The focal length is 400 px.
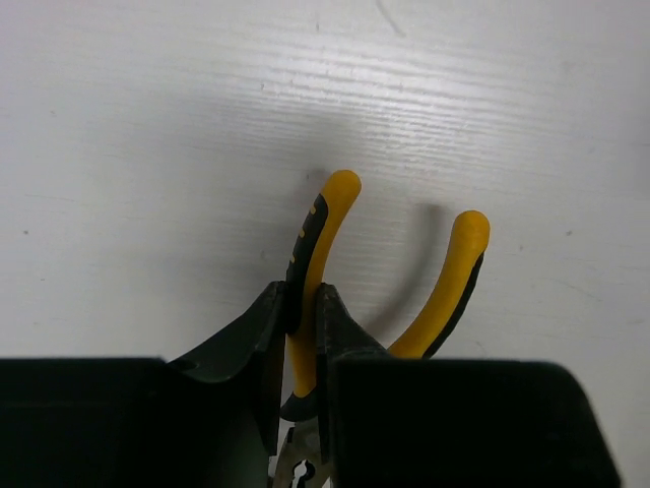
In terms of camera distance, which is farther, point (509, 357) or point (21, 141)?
point (509, 357)

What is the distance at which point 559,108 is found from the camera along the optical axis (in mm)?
150

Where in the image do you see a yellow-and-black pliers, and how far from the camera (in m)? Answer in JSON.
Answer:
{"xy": [452, 275], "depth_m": 0.140}

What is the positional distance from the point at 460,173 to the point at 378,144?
35 millimetres

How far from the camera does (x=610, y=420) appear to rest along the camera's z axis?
0.19 meters

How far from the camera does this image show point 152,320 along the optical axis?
17.9cm

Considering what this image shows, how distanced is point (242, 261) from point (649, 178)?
0.17 m

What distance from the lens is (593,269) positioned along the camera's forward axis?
0.547 feet

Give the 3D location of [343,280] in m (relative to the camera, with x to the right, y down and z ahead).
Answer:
(0.011, 0.014, 0.171)

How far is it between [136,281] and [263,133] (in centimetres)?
8.5

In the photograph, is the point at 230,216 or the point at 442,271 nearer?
the point at 442,271

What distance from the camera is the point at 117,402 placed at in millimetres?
33

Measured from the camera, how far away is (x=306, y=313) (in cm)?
14.3

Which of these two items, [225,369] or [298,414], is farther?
[298,414]

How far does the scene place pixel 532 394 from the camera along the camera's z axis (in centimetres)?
3.2

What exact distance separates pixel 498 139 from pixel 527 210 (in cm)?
3.2

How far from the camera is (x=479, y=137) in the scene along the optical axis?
153mm

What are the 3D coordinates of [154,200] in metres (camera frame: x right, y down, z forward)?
(-0.067, -0.019, 0.163)
